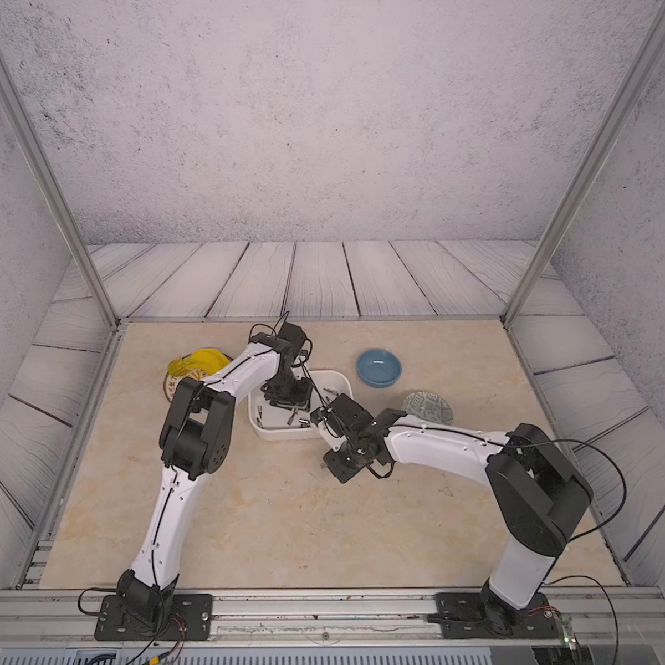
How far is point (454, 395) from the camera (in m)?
1.06
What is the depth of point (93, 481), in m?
0.92
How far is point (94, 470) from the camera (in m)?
0.94
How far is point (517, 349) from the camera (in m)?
1.22
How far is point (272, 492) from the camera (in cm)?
90.4
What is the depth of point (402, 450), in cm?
63.5
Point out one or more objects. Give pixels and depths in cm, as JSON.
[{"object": "blue bowl", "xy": [380, 369], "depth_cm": 109.2}, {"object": "aluminium base rail", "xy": [589, 618], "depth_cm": 75.4}]
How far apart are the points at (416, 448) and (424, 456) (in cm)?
1.6
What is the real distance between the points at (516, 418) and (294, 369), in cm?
55.8
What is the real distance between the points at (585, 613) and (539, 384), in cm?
55.6
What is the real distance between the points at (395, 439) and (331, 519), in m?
0.33
